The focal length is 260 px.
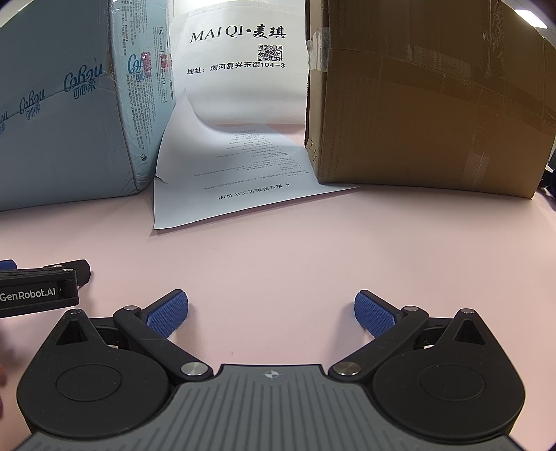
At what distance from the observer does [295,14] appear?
393 millimetres

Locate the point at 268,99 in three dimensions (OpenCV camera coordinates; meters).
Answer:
(-0.002, -0.220, 0.394)

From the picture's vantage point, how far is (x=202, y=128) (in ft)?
1.331

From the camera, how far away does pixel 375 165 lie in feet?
0.835

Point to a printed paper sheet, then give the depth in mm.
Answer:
[243, 180], 280 mm

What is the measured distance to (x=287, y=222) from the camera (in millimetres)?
219

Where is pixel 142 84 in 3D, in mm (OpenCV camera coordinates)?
(-141, -163, 229)

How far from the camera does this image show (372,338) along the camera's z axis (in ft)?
0.425

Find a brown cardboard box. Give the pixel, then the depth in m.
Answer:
(427, 104), 0.206 m

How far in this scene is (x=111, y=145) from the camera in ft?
0.729

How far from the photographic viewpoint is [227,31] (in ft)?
1.252

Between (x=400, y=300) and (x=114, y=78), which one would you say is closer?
(x=400, y=300)

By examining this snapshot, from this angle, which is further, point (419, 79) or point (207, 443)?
point (419, 79)

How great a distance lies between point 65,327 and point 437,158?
0.338 metres

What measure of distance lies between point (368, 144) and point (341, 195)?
2.42 inches

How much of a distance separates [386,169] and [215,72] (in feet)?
1.086

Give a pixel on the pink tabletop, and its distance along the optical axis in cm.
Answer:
(295, 243), 19.7 cm

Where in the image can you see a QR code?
(270,53)

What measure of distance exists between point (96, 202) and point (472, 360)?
340 millimetres

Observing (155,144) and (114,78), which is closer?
(114,78)

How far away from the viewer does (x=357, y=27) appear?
167 millimetres
